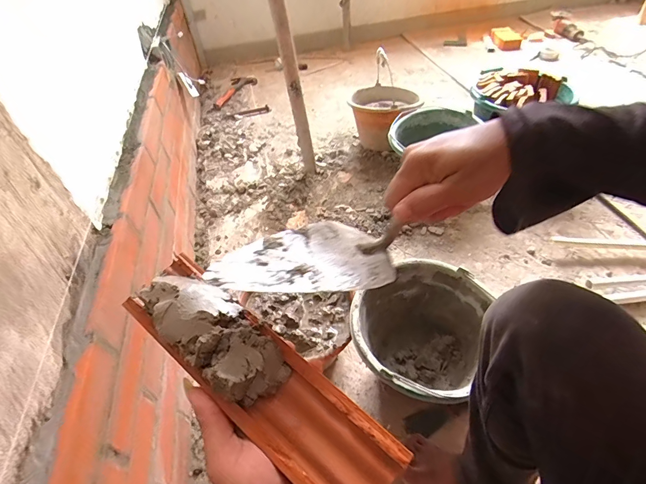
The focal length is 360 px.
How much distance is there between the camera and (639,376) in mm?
289

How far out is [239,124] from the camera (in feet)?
4.940

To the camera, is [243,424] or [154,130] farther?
[154,130]

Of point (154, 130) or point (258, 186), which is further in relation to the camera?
point (258, 186)

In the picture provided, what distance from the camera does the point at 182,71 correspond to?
128.7cm

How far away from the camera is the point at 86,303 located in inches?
19.17

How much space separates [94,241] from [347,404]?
51.0 cm

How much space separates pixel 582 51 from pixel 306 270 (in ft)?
6.706

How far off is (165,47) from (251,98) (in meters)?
0.515

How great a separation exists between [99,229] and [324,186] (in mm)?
717

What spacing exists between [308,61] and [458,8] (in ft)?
3.241

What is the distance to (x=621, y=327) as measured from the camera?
305mm

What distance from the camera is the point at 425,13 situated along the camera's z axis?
6.880 feet

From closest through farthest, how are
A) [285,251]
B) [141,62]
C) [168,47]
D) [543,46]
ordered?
[285,251] < [141,62] < [168,47] < [543,46]

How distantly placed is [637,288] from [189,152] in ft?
4.432

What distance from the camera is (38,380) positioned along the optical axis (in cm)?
38.9

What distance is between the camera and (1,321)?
0.358 m

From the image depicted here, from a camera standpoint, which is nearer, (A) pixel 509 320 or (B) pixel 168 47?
(A) pixel 509 320

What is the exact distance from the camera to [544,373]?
0.307m

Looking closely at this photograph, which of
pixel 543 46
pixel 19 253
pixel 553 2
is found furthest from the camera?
pixel 553 2

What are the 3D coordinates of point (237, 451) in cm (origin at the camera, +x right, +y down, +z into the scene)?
(-5.5, 13.6, 23.3)

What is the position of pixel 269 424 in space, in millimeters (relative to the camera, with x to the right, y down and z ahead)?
(-37, 126, 246)

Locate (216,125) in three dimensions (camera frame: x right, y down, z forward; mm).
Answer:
(-450, -495, 1512)
